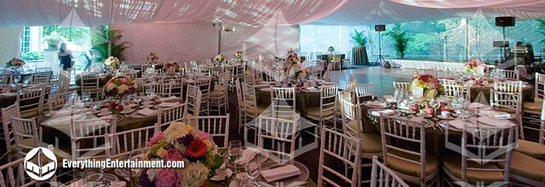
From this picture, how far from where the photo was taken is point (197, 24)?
12375mm

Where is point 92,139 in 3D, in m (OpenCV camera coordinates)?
(-1.88, 0.48, 3.25)

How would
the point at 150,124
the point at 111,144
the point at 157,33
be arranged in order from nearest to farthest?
the point at 111,144
the point at 150,124
the point at 157,33

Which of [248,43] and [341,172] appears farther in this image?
[248,43]

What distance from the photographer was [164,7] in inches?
231

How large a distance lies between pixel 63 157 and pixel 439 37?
58.1 ft

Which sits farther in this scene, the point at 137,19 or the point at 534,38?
the point at 534,38

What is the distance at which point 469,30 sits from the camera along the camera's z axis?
14.5 m

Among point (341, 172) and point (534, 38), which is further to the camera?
point (534, 38)

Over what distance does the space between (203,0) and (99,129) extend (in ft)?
11.6

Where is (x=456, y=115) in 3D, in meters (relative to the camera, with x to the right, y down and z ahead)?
(1.94, 0.23, 3.29)

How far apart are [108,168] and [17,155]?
1618 mm

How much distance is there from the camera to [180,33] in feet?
39.6

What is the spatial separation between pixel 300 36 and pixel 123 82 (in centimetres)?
1338

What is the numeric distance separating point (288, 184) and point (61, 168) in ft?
9.76

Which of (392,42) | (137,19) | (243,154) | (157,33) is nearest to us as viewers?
(243,154)

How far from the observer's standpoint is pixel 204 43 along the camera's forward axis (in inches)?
502

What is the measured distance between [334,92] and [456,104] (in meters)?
2.01

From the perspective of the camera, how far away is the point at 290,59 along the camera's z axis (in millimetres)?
7172

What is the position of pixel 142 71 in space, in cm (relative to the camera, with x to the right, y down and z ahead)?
(-357, -60, 859)

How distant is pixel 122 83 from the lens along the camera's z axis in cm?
378

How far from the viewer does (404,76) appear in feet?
41.0

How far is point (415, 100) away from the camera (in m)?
3.59
